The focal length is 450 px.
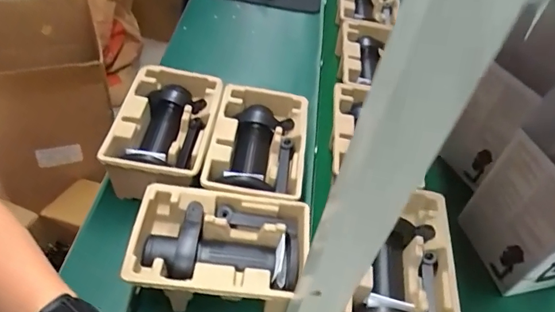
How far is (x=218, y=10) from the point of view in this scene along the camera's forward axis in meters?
1.207

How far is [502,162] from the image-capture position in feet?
2.209

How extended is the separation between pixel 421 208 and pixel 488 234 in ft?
0.426

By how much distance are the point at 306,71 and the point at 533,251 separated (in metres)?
0.670

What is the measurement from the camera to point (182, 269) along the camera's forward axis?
0.577m

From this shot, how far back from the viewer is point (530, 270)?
25.92 inches

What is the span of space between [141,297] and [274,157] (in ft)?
0.956

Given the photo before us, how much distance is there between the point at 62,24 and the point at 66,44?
6.3 centimetres

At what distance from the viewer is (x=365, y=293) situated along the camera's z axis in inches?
23.19

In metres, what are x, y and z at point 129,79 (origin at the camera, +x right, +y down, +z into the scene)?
(-0.612, -0.318, 1.869)

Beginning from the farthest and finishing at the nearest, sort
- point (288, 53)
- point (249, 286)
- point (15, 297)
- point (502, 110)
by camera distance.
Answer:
point (288, 53), point (502, 110), point (249, 286), point (15, 297)

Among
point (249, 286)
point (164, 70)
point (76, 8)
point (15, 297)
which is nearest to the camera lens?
point (15, 297)

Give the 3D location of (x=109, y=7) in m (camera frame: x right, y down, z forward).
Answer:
(-0.589, -0.522, 1.587)

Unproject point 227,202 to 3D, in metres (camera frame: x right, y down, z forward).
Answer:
(-0.070, 0.065, 0.633)

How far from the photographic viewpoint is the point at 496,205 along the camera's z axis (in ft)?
2.342

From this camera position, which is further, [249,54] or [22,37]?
[22,37]

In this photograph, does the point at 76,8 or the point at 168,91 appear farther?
the point at 76,8

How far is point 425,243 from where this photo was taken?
640mm

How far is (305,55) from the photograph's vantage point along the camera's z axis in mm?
1164

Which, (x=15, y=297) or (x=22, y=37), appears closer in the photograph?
(x=15, y=297)

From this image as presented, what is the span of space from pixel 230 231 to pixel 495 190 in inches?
16.43

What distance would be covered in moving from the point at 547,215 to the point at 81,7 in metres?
1.345

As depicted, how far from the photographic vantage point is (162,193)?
24.59 inches
